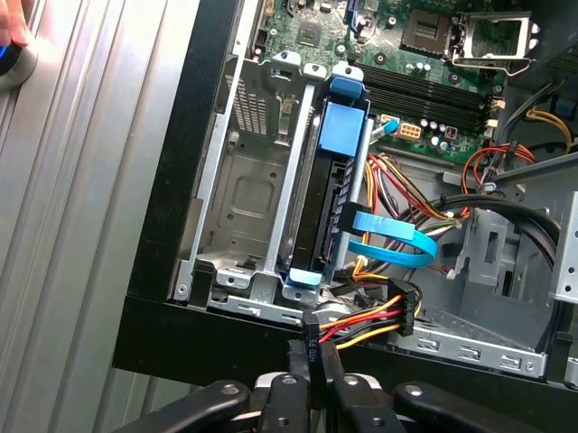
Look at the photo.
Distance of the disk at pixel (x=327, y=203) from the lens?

The depth is 19.4 cm.

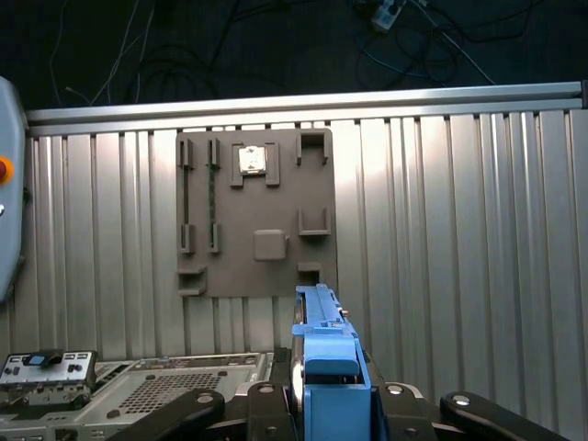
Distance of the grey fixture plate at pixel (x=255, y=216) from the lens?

The depth is 47.6 cm.

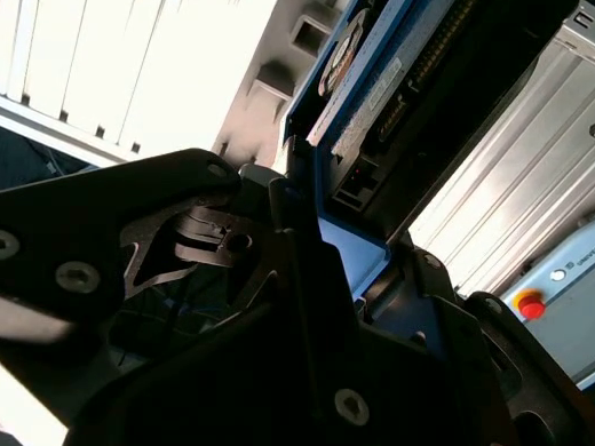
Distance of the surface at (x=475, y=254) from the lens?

The depth is 56.8 cm.

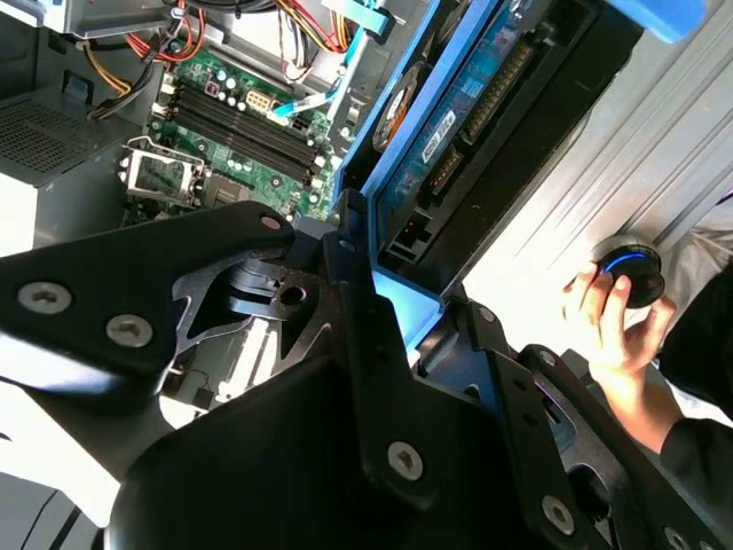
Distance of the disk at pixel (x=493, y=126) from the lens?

The depth is 11.5 cm.

